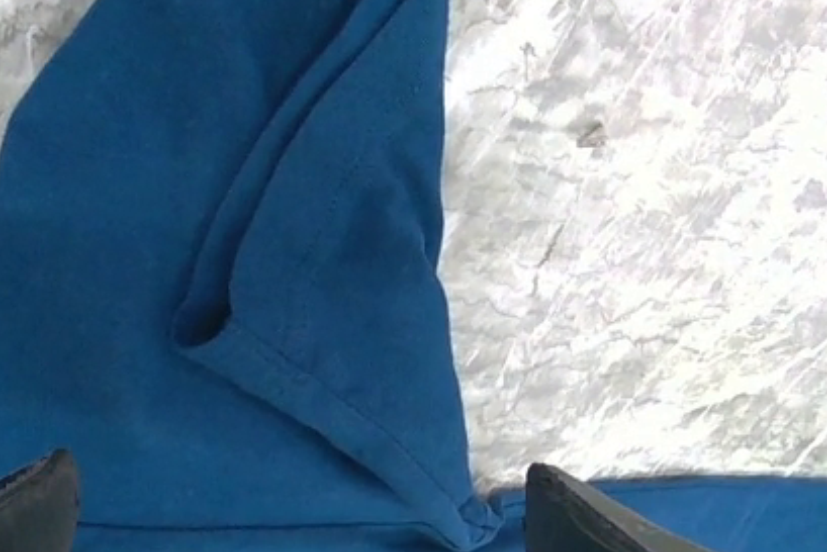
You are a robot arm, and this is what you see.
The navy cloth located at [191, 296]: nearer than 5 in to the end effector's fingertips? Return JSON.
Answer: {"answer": true}
